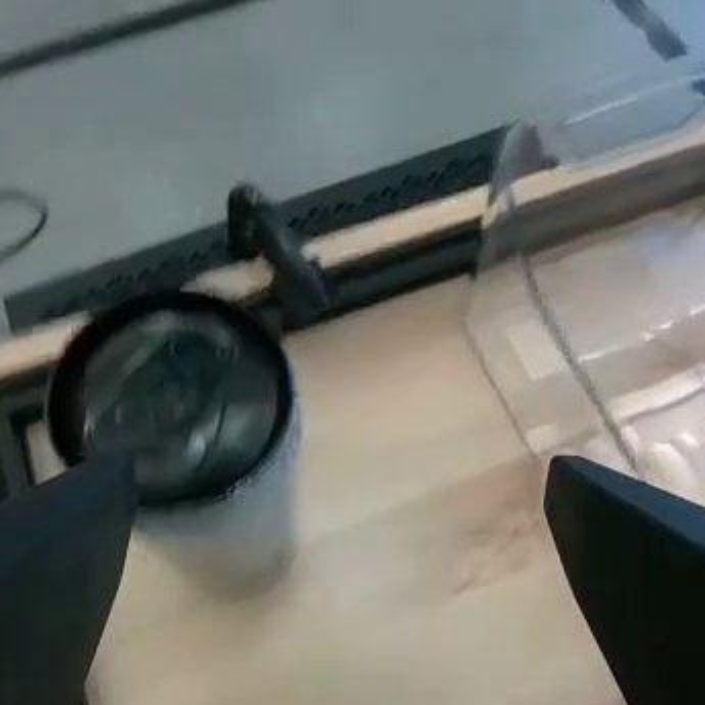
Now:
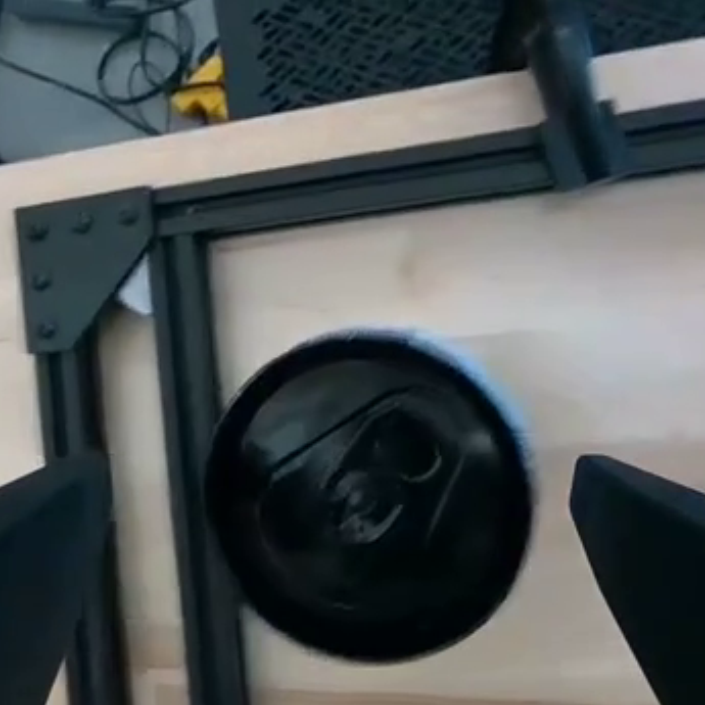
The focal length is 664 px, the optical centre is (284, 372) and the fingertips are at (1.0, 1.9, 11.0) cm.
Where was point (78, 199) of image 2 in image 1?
out of view
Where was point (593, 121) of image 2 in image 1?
[307, 275]
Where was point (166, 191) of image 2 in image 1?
out of view
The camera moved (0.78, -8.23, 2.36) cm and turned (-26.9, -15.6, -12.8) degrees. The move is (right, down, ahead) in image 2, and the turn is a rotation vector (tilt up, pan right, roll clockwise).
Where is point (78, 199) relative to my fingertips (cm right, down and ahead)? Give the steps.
Same point in image 1: out of view, so can't triangulate
Depth by eye: about 26.4 cm
Right of the camera = (x - centre x) * depth / focal length = (78 - 284) * 26.4 / 664 = -8.2 cm
Down from the camera = (y - centre y) * depth / focal length = (199 - 372) * 26.4 / 664 = -6.9 cm
Offset = (right, down, depth) - fingertips = (-8.2, -6.9, 26.4) - (1.0, 1.9, 11.0) = (-9.2, -8.8, 15.4) cm
Between the fingers? no
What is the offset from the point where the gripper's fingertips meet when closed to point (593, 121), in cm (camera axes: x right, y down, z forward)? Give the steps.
Same point in image 1: (307, 275)
Lens distortion: small
Corrected for the turn = (307, 275) rotated by (26.9, 15.6, 12.8) degrees = (592, -80)
Disparity in y = -80 - 121 = -201 px
Pixels from centre = -80 - 372 = -452 px
Depth = (focal length * move down - pixels from centre * move ahead) / disparity = (664 * (-8.23) - (-452) * 2.36) / (-201) = (-5464.72 - (-1066.72)) / (-201) = -4398 / (-201) = 21.9 cm
Right of the camera: about 10.3 cm
Down from the camera: about -8.3 cm
Offset = (right, down, depth) - fingertips = (10.3, -8.3, 21.9) - (1.0, 1.9, 11.0) = (9.3, -10.2, 10.9) cm
Between the fingers? no
